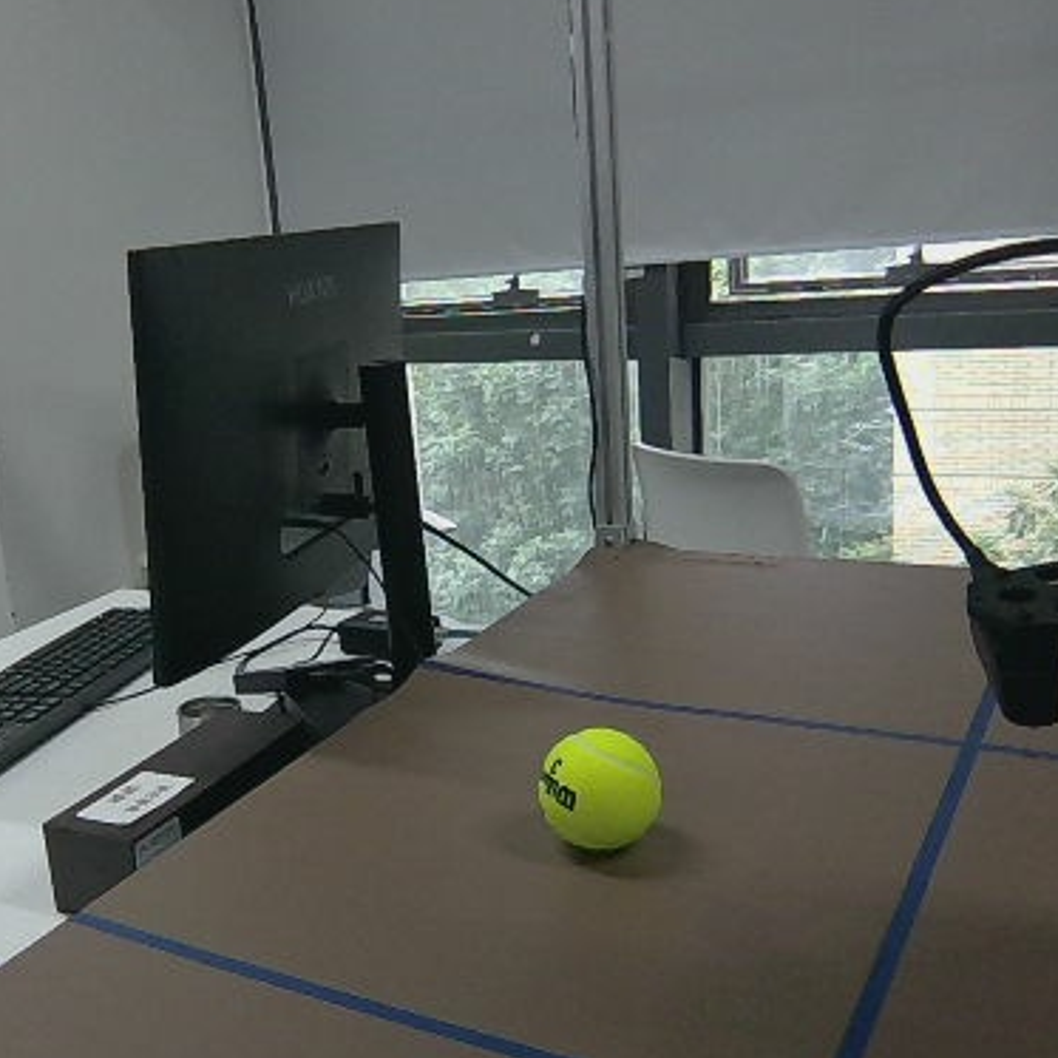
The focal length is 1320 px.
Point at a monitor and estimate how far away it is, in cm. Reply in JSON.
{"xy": [268, 338], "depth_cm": 106.4}
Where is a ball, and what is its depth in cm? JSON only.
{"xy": [602, 778], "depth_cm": 72.3}
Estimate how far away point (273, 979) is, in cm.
64.9
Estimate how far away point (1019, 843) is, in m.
0.71
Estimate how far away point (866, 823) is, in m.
0.74
